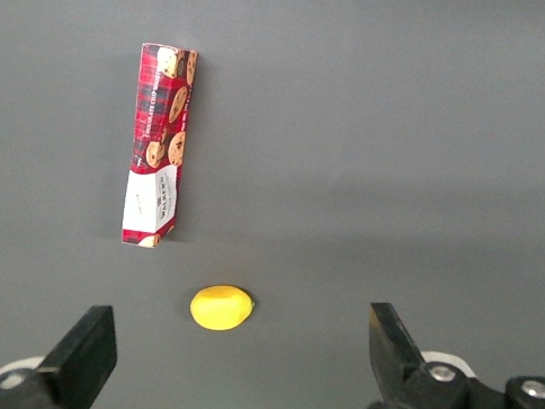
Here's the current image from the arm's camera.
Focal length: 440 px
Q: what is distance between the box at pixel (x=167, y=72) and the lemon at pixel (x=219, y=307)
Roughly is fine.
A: About 30 centimetres, straight-line.
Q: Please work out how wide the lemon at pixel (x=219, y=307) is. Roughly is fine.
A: Approximately 6 centimetres.
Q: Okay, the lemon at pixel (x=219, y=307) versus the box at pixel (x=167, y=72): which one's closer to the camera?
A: The box.
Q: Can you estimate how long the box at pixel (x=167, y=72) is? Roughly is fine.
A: close to 23 centimetres
